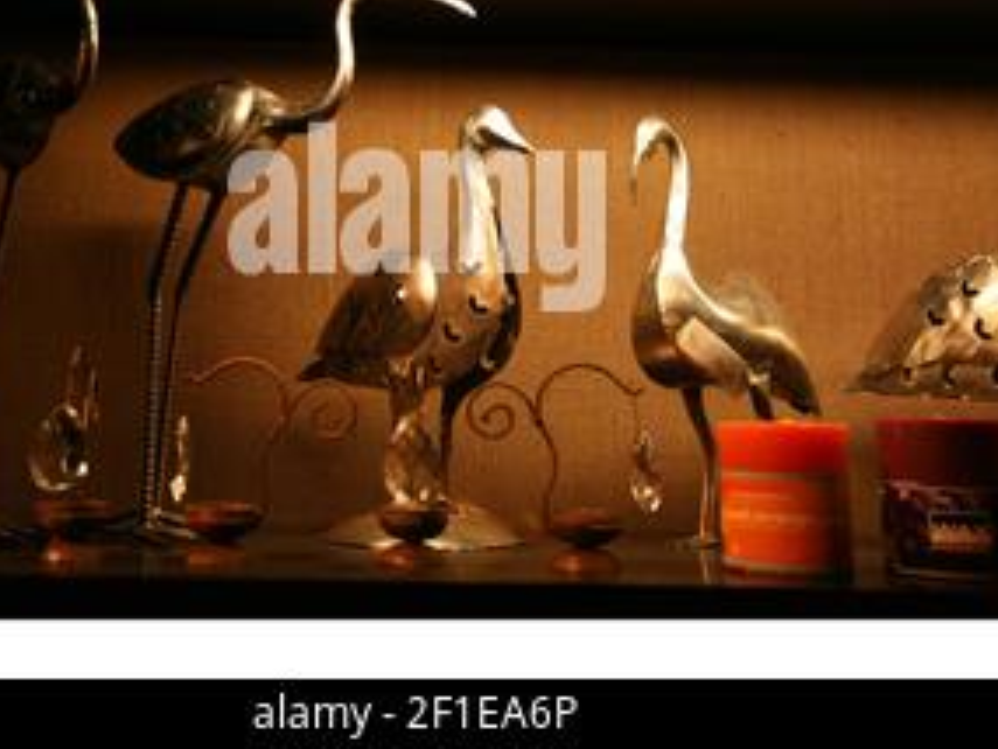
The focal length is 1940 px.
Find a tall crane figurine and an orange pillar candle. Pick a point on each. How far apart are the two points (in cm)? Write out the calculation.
Tall crane figurine: at (12, 145), depth ≈ 133.0 cm
Orange pillar candle: at (786, 498), depth ≈ 116.5 cm
Difference across the image ≈ 54.7 cm
Depth difference = 133.0 - 116.5 = 16.5 cm
Straight-line distance = sqrt(difference across the image^2 + depth difference^2) = sqrt(54.7^2 + 16.5^2) = 57.1 cm
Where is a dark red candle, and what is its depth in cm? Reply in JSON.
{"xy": [947, 498], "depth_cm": 116.3}
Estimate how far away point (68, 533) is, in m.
1.253
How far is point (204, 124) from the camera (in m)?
1.311
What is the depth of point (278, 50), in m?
1.534
